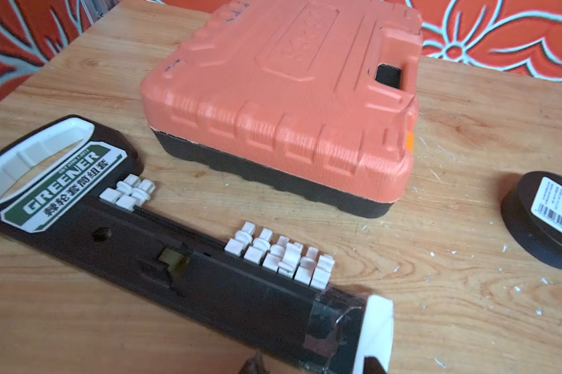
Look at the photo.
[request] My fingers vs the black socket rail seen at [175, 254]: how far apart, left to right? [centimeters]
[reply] left: 7.8
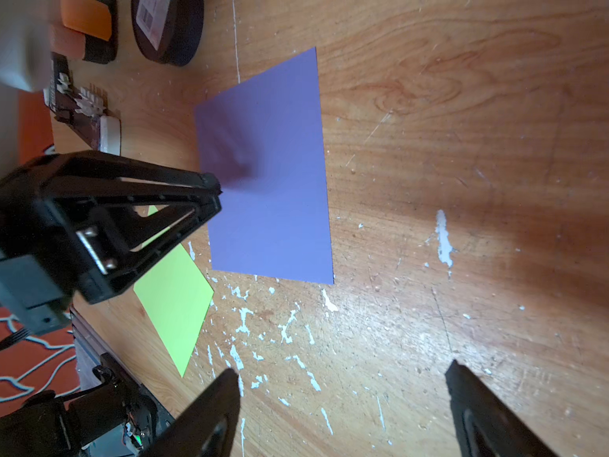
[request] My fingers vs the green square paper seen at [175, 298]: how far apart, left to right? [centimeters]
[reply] left: 20.4
